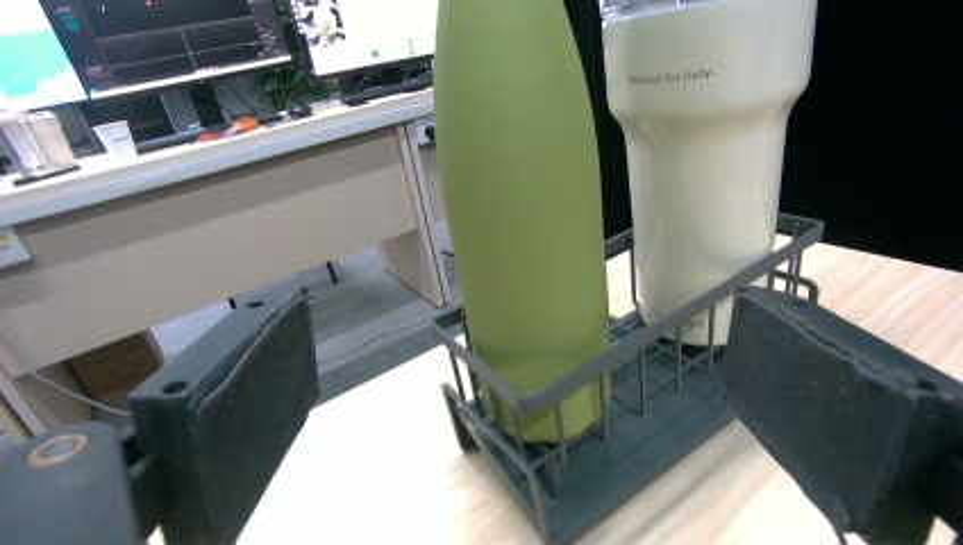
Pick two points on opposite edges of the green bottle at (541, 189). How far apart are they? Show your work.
Actual span ~ 6.3 cm
Endpoints: (447, 200), (598, 184)
Span in pixels = sqrt((598 - 447)**2 + (200 - 184)**2) = 152 px
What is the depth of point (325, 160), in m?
1.442
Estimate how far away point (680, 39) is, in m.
0.221
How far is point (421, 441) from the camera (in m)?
0.340
